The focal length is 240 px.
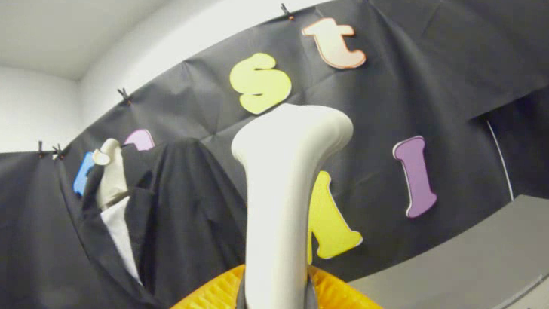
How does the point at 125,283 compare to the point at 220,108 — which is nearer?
the point at 125,283

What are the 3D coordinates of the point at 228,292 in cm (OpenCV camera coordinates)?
(-2.3, 7.7, 9.9)

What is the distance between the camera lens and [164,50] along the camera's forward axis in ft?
4.680

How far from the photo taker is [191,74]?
0.934 meters

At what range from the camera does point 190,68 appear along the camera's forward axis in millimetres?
940

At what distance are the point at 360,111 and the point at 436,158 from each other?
0.313 meters

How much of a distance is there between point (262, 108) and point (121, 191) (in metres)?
0.567

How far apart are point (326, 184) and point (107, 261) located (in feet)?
2.134

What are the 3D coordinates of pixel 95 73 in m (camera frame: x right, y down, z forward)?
(-1.671, -0.904, 1.674)

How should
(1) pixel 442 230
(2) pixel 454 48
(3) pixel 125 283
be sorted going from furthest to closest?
(1) pixel 442 230 > (2) pixel 454 48 > (3) pixel 125 283

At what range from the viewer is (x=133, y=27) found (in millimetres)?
1615

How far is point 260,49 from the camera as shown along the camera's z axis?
0.869 metres

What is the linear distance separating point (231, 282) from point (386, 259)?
2.523 feet

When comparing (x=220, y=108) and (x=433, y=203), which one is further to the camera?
(x=220, y=108)

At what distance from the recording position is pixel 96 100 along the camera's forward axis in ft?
5.259

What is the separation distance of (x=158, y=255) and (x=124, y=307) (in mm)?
195

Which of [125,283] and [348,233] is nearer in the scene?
[125,283]

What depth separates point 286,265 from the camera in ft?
0.350

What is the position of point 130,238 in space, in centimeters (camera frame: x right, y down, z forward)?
(-25.7, 16.6, 34.9)

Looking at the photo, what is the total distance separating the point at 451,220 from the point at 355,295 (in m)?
0.806

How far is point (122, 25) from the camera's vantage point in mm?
1561

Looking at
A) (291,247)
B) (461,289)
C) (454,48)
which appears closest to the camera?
(291,247)

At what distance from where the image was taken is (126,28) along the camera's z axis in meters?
1.624
